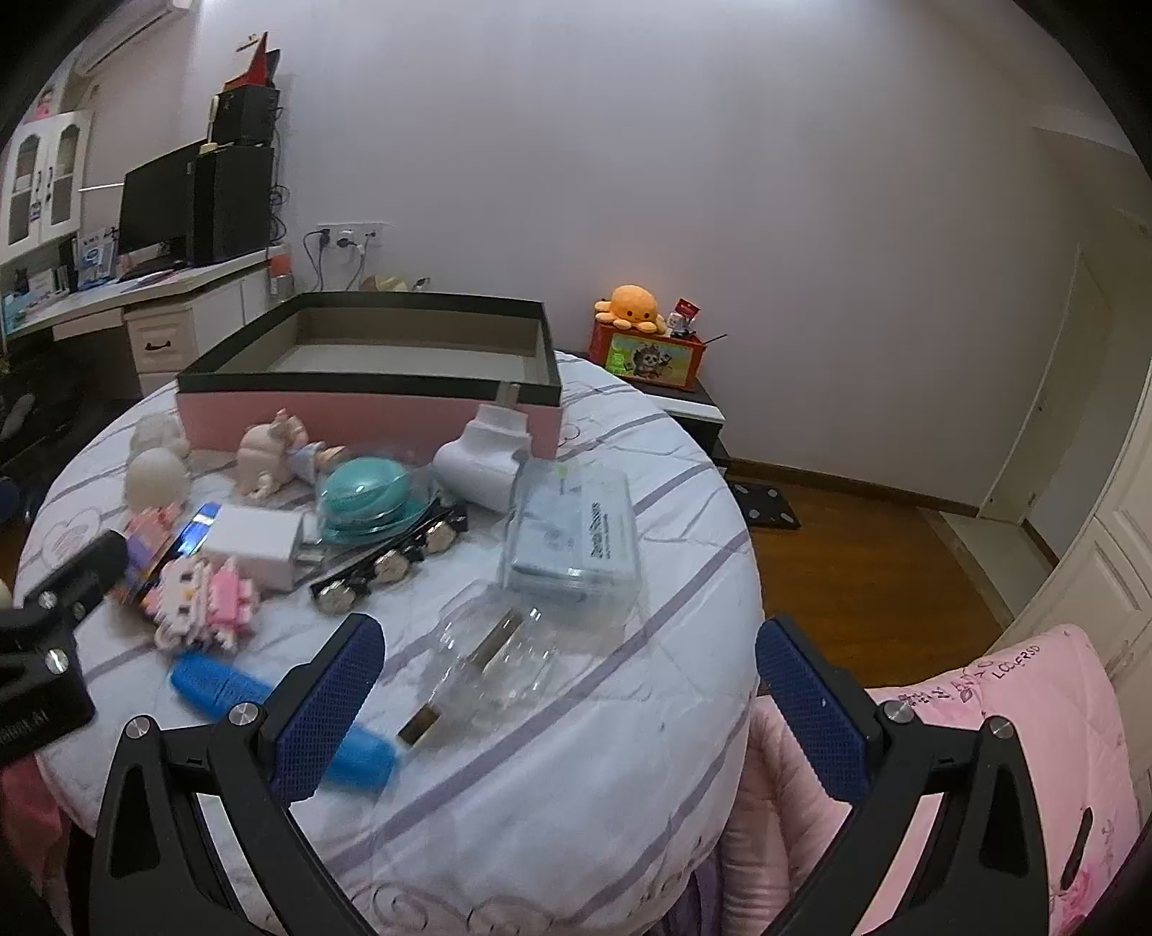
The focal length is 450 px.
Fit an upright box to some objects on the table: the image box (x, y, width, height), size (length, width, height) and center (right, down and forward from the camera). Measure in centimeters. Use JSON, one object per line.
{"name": "clear plastic packaging", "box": [500, 459, 141, 167], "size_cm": [8.8, 6.2, 2.3], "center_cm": [-0.2, 3.3, 22.4]}

